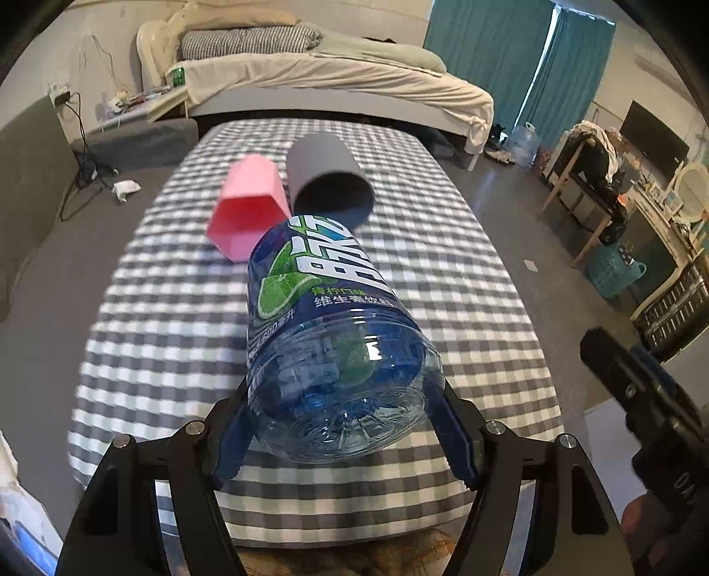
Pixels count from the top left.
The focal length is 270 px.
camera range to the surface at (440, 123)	1.315 m
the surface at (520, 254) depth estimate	1.136 m
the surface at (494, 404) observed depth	0.169 m
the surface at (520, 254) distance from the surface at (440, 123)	0.912 m
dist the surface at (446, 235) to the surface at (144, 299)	0.294 m
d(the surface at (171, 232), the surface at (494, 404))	0.316 m
